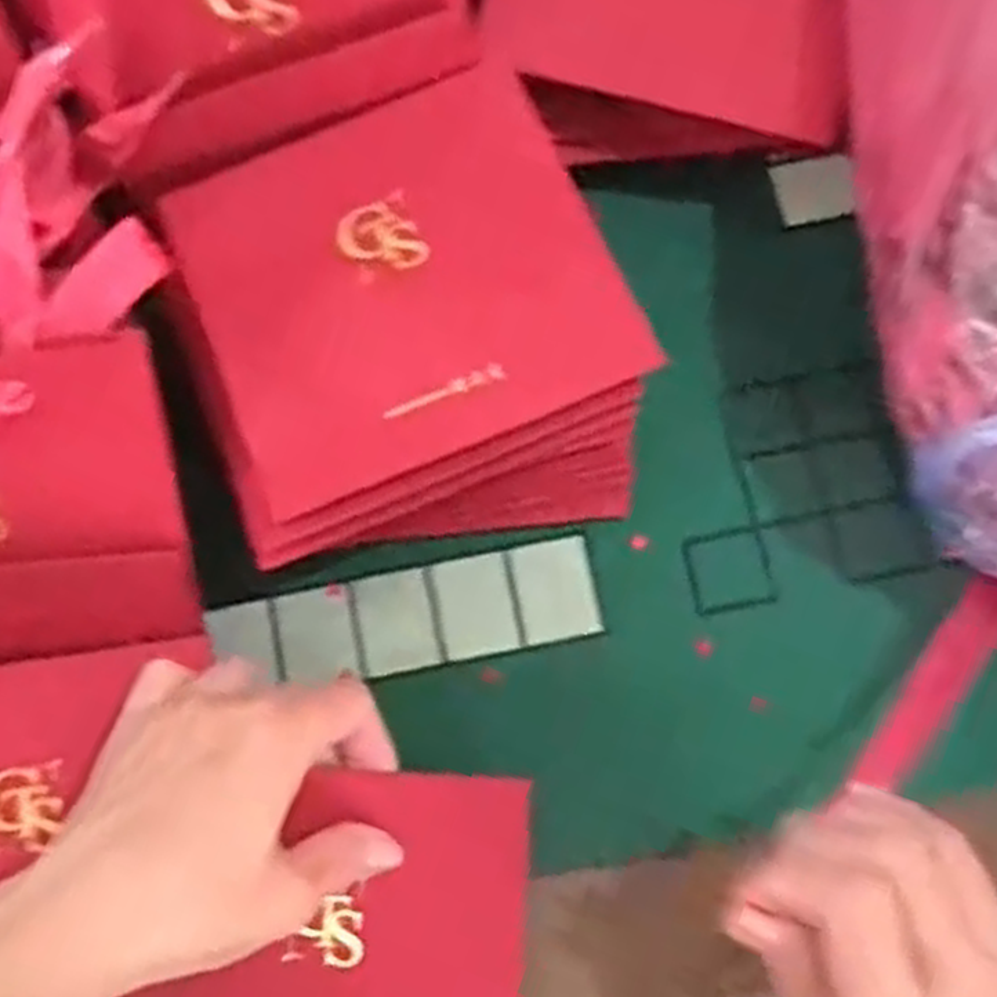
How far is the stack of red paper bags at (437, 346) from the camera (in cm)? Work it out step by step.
Edges: (478, 60), (622, 516)
Physical span ≈ 18.0 cm
Apparent span = sqrt((622 - 478)^2 + (516 - 60)^2) = 478 px
Focal length ≈ 1110 px
Depth = focal length * physical span / apparent span = 1110 * 18.0 / 478 = 41.8 cm
